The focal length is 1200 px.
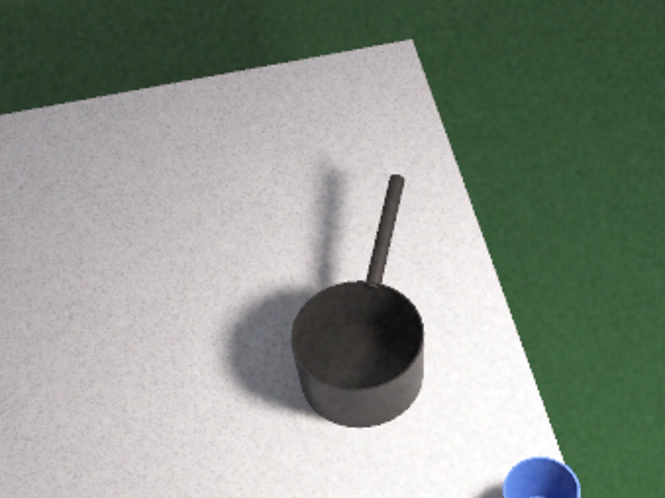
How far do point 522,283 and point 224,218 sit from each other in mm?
837

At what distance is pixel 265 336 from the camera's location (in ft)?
5.384

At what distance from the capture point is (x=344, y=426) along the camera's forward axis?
5.061ft

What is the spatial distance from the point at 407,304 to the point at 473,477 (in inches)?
9.41

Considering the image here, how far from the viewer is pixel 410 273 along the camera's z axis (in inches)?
66.48

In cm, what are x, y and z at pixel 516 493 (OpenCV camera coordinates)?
(22.4, 29.7, 143.1)

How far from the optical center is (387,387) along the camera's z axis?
4.828ft

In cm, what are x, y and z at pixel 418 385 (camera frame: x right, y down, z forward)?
(11.2, 17.7, 154.5)

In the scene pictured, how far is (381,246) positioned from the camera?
158.9cm

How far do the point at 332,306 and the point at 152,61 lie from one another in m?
1.463

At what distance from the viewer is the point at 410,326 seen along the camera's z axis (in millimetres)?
1577

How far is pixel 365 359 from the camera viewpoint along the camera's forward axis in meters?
1.599

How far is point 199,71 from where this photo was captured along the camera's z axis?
286.2 cm

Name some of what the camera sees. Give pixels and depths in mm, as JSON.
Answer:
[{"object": "cup", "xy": [540, 497], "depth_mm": 1452}, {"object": "pot", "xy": [361, 340], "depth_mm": 1619}]
